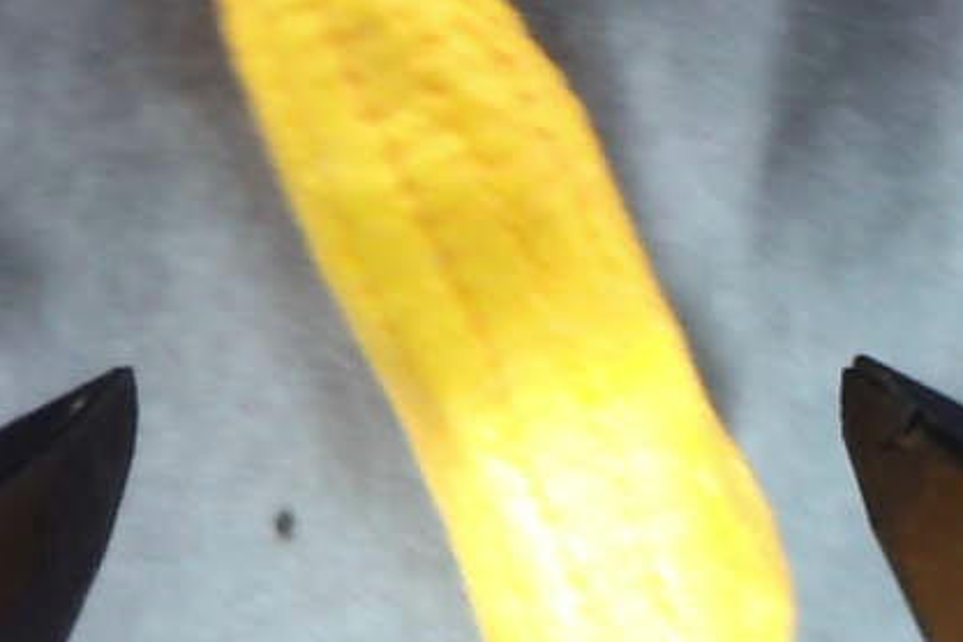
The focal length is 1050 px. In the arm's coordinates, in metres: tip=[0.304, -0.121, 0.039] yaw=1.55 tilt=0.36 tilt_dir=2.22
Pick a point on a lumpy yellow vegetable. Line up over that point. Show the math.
Lumpy yellow vegetable: at (499, 393)
Where the gripper would land: (492, 396)
Gap right in the image ≈ -0.001 m
Gap up in the image ≈ 0.004 m
Image right, in the arm's axes = (cos(yaw), sin(yaw)) = (cos(1.55), sin(1.55)) = (0.021, 1.000)
Image up, in the arm's axes = (-sin(yaw), cos(yaw)) = (-1.000, 0.021)
Move = gap right × image right + gap up × image up = -0.001 × (0.021, 1.000) + 0.004 × (-1.000, 0.021) = (-0.004, -0.001) m
Target = tip + move = (0.304, -0.121) + (-0.004, -0.001) = (0.300, -0.122) m
Length of the move = √((-0.004)² + (-0.001)²) = 0.004 m
Lined up before moving (within 0.02 m)? 0.004 < 0.02, so yes
